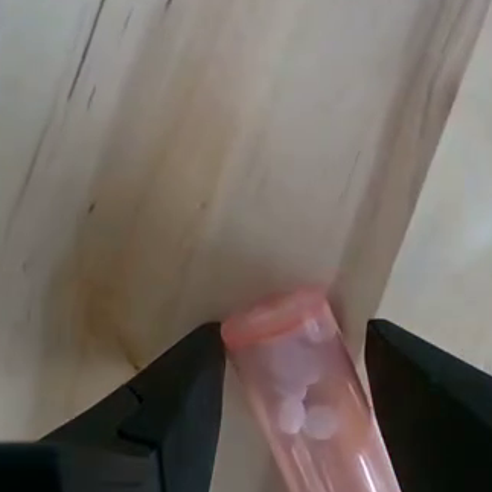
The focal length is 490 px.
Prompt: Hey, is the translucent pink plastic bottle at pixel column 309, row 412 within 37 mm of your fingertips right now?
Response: Yes.

